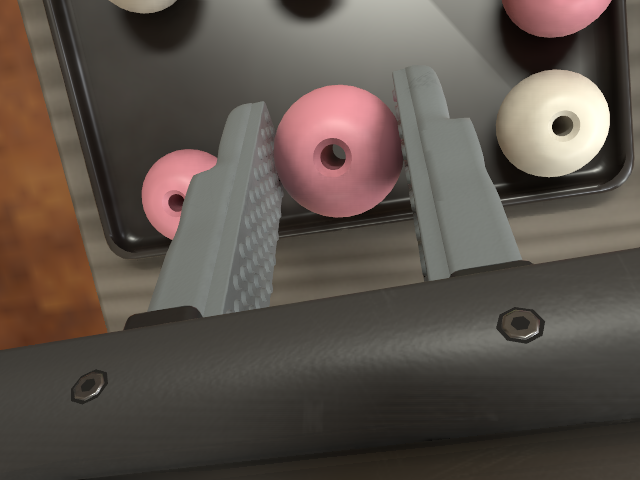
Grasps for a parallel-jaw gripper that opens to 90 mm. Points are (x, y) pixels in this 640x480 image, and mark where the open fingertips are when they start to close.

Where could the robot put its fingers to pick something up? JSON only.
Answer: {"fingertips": [[503, 194], [579, 36]]}

